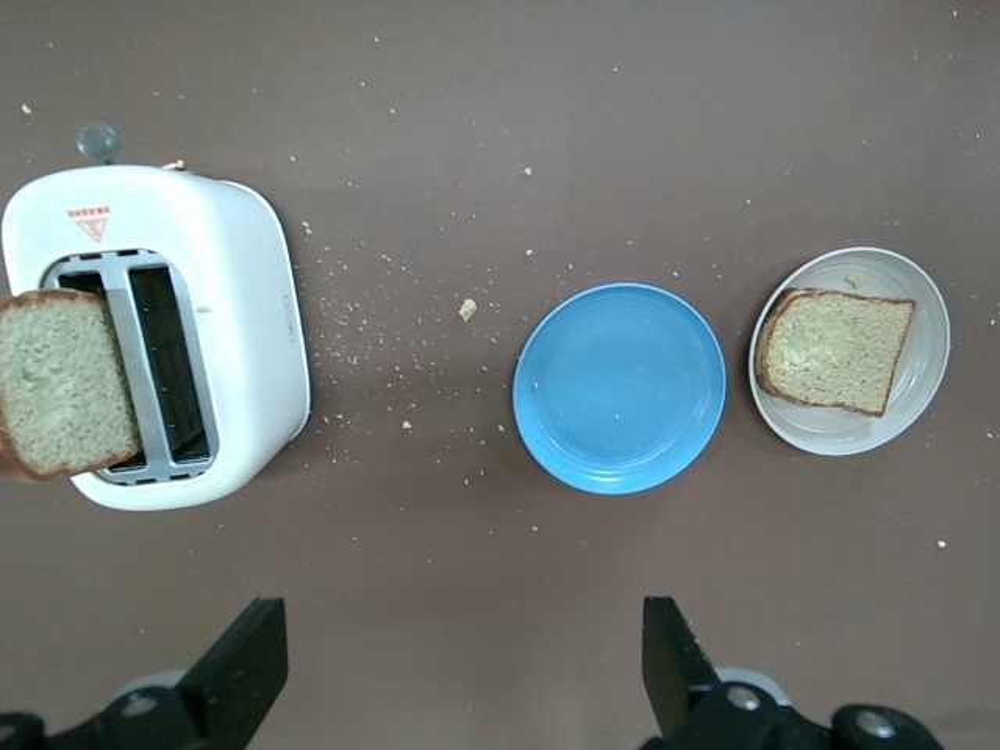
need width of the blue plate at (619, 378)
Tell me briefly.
Close to 7.8 in.
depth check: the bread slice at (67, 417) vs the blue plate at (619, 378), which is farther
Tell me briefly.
The blue plate is further.
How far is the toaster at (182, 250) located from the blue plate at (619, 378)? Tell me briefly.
Roughly 14.7 in in a straight line.
